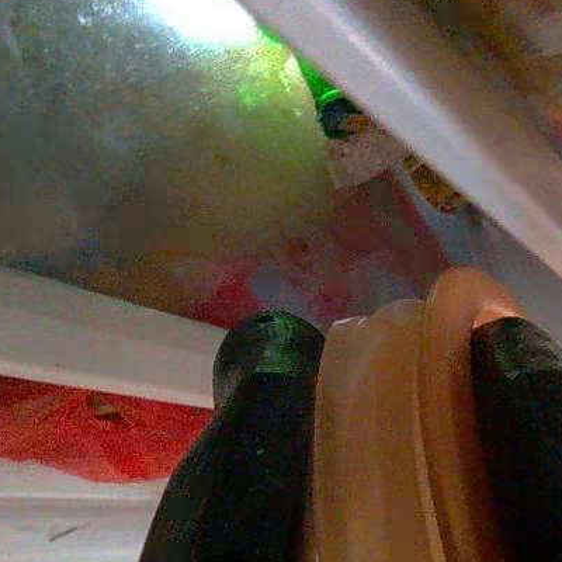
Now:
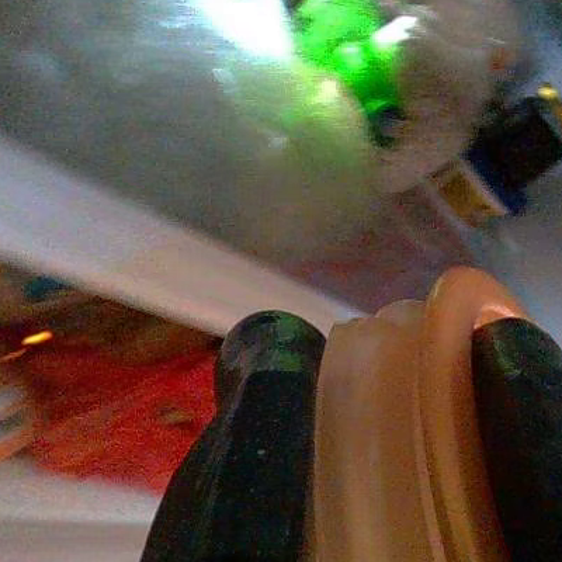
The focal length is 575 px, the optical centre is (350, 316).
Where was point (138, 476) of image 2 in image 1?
[75, 461]
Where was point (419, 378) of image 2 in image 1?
on the gripper
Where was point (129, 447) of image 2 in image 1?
[65, 434]
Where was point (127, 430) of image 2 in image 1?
[61, 419]
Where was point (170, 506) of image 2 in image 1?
on the gripper
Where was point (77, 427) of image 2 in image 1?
[10, 416]
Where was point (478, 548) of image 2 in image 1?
on the gripper
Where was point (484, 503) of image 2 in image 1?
on the gripper
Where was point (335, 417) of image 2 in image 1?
on the gripper
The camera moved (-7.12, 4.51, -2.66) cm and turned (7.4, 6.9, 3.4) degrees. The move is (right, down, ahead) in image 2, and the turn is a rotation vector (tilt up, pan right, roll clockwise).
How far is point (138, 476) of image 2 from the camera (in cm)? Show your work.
In image 1: (75, 461)
Lens distortion: small
With the camera's turn undone = (75, 461) rotated by (-7.4, -6.9, -3.4) degrees = (-19, 577)
Disparity in x = -19 - 138 = -157 px
Pixels from centre = -19 - 350 = -369 px
Depth = (focal length * move right - pixels from centre * move ahead) / disparity = (575 * (-7.12) - (-369) * (-2.66)) / (-157) = (-4094 - 981.54) / (-157) = -5075.54 / (-157) = 32.3 cm
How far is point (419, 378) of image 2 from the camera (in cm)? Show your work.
In image 1: it moves with the camera, so can't triangulate
Estimated depth ~ 8.0 cm
